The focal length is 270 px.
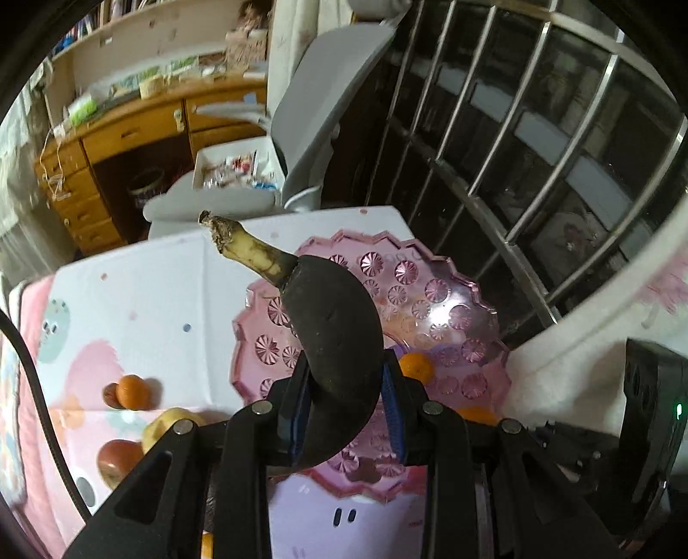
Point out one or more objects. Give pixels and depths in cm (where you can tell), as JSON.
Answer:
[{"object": "barred window", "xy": [538, 142]}, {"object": "blackened banana", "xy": [333, 340], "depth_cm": 9.1}, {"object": "grey chair", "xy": [318, 112], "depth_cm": 39.9}, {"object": "pink glass bowl", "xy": [447, 310]}]

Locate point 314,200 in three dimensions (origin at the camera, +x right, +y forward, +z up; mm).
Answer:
(-60, 545, 196)

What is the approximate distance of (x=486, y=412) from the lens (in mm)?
208

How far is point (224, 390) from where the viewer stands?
25.0 cm

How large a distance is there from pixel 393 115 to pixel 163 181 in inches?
47.95

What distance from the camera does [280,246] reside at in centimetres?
36.6

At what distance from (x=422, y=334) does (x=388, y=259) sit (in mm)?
100

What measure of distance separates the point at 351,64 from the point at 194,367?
49.1cm

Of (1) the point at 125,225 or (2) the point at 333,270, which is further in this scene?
(1) the point at 125,225

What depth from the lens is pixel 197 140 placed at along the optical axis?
79.6 centimetres

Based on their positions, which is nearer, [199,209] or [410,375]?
[410,375]

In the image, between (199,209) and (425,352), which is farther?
(199,209)

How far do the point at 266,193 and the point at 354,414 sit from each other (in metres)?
0.404

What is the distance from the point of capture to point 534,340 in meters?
0.218

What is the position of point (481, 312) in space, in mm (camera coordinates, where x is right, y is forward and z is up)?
(160, 275, -23)

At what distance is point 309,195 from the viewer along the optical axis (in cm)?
52.3

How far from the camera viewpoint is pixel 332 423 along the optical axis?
0.343 feet

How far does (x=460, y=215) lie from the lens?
453 mm
